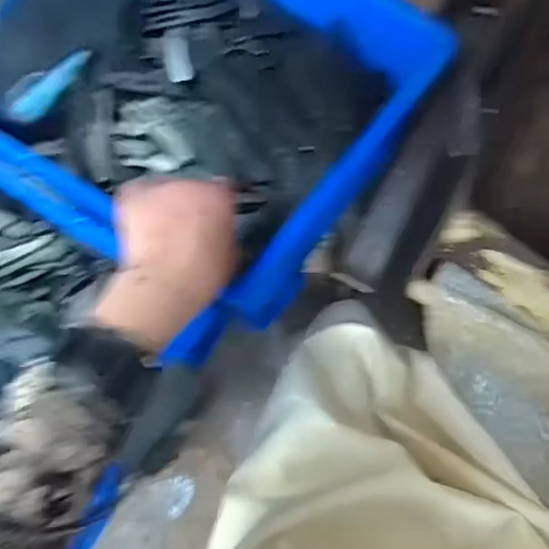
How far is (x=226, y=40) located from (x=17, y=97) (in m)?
0.220

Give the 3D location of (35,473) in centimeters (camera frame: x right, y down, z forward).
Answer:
(-12.1, 10.5, 30.1)

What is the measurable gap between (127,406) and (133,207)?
152 millimetres

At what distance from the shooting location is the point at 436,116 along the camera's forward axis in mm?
575

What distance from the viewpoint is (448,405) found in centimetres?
58.3

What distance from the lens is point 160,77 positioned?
0.621 meters

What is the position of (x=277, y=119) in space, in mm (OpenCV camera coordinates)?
(7, -148, 606)

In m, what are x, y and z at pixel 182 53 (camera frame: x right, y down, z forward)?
(-0.086, -0.211, 0.617)

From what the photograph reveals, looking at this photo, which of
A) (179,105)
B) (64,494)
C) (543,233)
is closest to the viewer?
(64,494)

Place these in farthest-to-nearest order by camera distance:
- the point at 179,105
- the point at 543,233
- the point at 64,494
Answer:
the point at 179,105 > the point at 543,233 > the point at 64,494

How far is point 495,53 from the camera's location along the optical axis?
583 mm

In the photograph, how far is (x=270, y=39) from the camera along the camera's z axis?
0.615 meters

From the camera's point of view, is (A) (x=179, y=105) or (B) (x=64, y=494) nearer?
(B) (x=64, y=494)

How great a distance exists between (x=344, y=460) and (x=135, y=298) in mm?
237

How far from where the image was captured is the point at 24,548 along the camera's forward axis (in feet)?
0.952

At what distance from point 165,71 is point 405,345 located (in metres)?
0.375

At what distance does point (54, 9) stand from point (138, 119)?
0.452 ft

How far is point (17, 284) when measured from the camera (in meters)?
0.607

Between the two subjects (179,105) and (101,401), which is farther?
(179,105)

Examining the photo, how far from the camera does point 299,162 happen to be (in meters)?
0.592

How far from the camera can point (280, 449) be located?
1.680 ft

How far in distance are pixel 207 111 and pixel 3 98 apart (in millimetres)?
204
